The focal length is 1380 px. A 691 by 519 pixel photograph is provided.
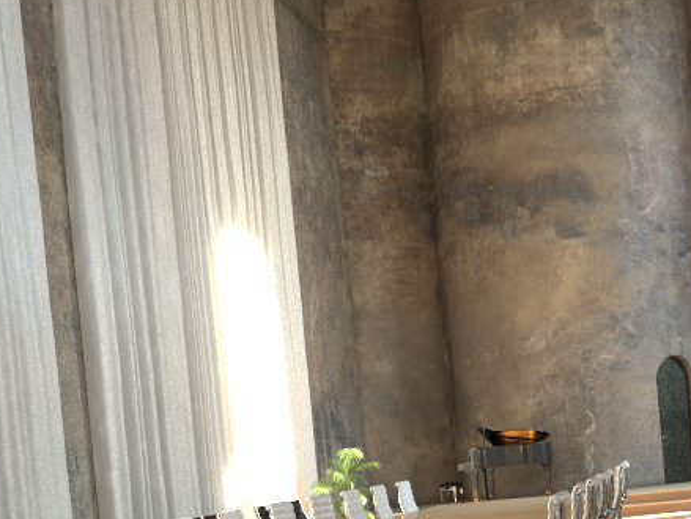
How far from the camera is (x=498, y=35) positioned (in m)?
25.3

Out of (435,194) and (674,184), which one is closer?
(674,184)

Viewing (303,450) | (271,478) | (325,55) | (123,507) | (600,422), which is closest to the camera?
(123,507)

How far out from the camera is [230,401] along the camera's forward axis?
57.9ft

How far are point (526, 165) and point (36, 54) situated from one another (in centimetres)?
1233

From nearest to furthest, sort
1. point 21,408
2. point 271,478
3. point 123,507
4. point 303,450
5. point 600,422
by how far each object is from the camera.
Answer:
point 21,408 < point 123,507 < point 271,478 < point 303,450 < point 600,422

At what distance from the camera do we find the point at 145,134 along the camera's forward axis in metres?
16.1

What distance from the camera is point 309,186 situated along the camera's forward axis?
23.6m

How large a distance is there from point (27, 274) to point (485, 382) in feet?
44.6

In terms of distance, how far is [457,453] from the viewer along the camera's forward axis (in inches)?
1034

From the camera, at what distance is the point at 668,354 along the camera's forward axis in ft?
79.8

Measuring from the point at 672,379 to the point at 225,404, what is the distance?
1027cm

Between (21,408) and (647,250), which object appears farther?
(647,250)

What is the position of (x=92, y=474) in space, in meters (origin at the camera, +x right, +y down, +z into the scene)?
(-2.51, 2.12, 13.77)

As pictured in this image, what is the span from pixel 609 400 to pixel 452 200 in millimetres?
4815

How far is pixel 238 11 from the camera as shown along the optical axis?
20.3 m

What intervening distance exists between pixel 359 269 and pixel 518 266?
295cm

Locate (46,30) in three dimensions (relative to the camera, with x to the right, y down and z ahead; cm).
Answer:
(-289, -216, 1441)

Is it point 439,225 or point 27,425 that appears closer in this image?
point 27,425

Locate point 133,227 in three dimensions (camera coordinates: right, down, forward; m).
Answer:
(-2.24, -0.31, 15.25)

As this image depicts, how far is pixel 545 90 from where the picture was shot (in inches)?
978

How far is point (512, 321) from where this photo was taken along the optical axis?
81.1 feet

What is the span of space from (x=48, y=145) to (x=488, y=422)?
506 inches
